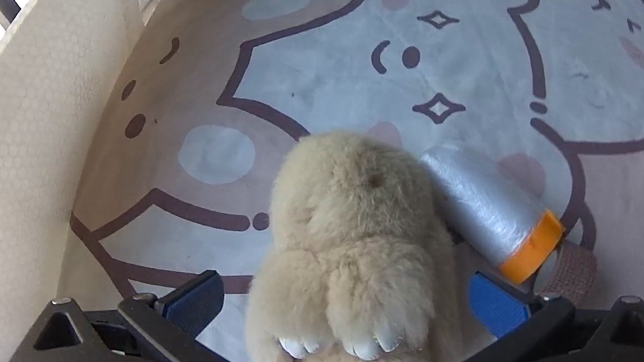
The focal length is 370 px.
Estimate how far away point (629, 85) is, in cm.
26.8
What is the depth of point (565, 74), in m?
0.273
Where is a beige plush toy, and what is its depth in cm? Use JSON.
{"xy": [353, 290], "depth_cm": 14.4}
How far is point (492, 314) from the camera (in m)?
0.120
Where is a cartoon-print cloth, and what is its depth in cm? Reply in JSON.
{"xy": [575, 74], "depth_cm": 27.3}
